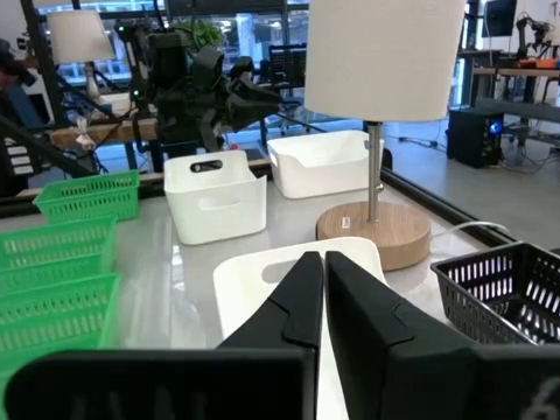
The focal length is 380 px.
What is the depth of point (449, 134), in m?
3.870
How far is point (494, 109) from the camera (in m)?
3.634
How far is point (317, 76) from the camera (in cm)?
39.6
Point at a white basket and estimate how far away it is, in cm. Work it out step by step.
Position in the image: (217, 197)
Edge pixels: (169, 205), (266, 185)
Span in the image = √((266 - 169)² + (205 - 185)²) = 99 px
Physical span ≈ 12.9 cm
Depth = focal length · physical span / span in the image = 380 · 12.9 / 99 = 49.5 cm
